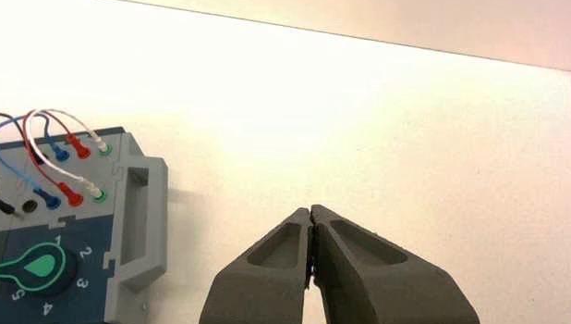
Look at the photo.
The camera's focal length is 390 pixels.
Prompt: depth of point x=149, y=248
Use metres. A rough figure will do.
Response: Its depth is about 0.36 metres.

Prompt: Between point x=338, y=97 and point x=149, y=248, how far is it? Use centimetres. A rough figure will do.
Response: About 33 centimetres, straight-line.

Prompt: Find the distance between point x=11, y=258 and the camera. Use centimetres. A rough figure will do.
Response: Somewhere near 35 centimetres.

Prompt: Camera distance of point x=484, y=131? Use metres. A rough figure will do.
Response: I'd say 0.52 metres.

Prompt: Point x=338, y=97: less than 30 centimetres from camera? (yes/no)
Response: no

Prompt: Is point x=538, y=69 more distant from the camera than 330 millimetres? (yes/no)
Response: yes

